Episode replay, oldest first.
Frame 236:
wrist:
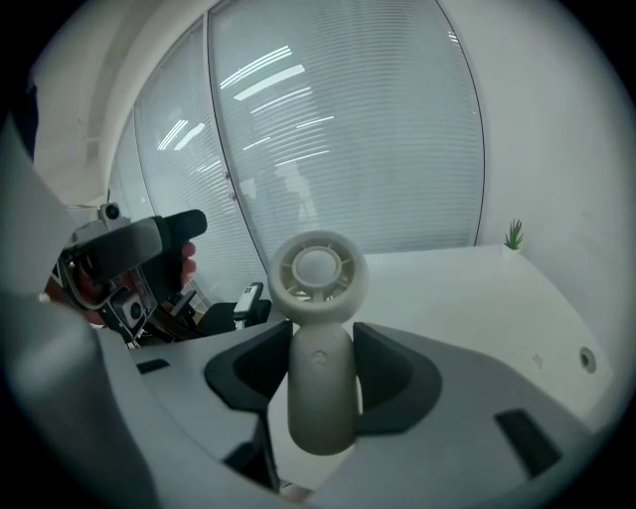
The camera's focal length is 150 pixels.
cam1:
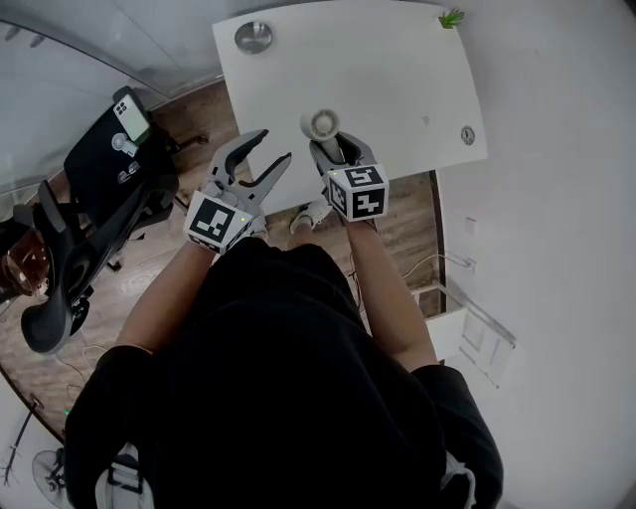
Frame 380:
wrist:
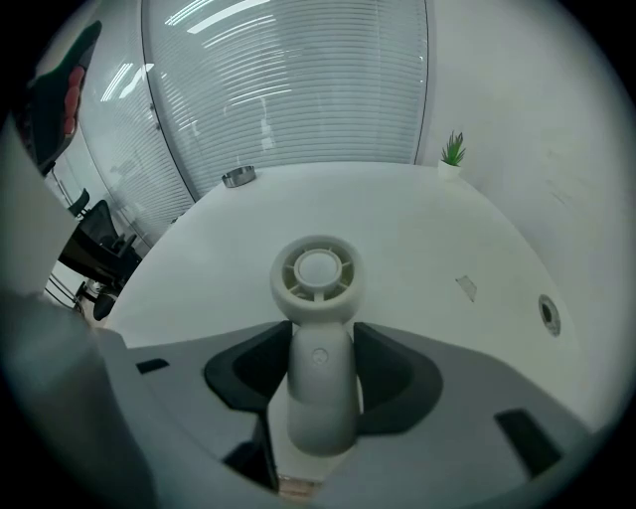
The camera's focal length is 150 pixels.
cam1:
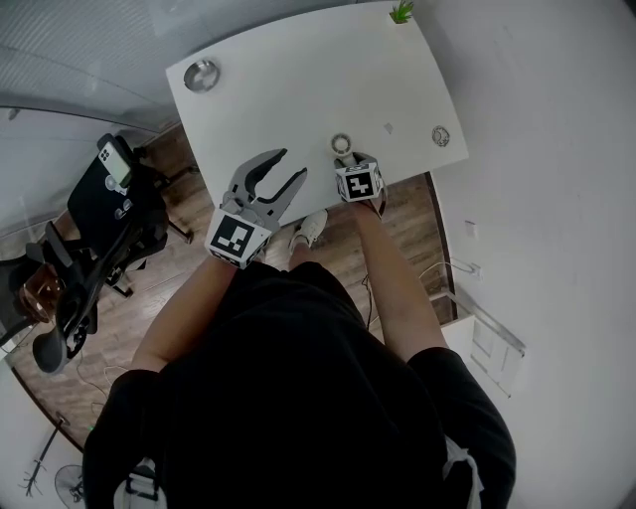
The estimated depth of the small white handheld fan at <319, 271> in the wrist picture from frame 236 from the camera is 9.9 cm.
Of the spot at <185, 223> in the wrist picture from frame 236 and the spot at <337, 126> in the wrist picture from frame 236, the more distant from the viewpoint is the spot at <337, 126> in the wrist picture from frame 236.
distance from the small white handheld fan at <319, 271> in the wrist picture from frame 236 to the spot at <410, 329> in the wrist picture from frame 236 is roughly 29.0 cm
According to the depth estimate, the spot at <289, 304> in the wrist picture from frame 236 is 8.7 cm from the camera.
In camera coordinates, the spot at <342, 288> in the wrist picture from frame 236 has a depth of 9.7 cm.
